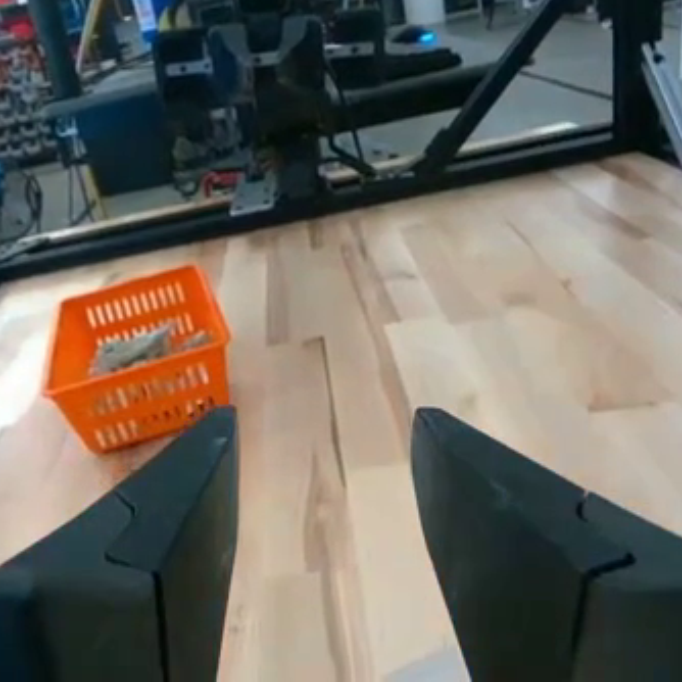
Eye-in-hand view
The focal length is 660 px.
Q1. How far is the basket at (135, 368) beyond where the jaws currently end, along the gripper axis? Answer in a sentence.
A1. In the pointing direction, the distance still to close between the jaws and the basket at (135, 368) is 9.9 in.

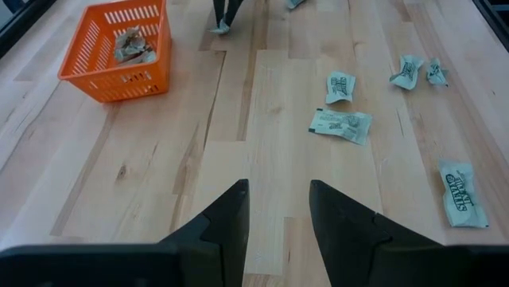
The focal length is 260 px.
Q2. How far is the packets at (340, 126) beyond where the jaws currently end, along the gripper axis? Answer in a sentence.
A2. In the pointing direction, the distance still to close between the jaws and the packets at (340, 126) is 6.4 in.

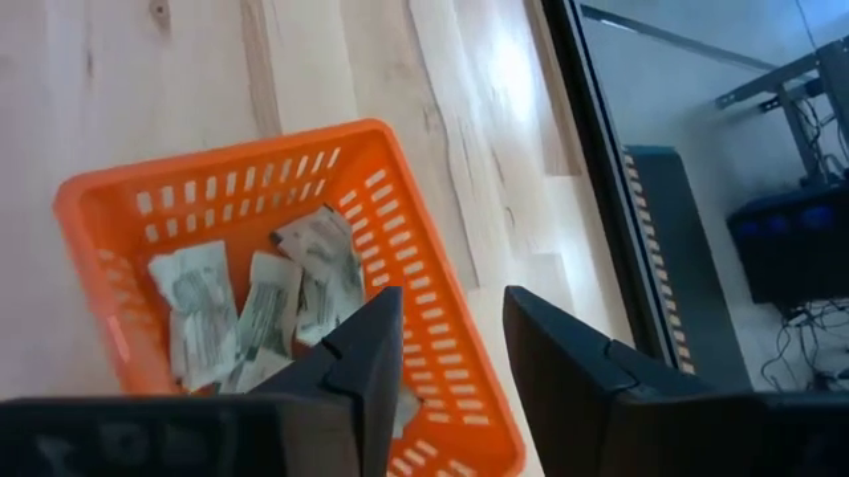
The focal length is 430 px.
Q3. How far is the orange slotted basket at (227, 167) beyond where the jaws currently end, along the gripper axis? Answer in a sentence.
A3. In the pointing direction, the distance still to close between the jaws and the orange slotted basket at (227, 167) is 1.9 in.

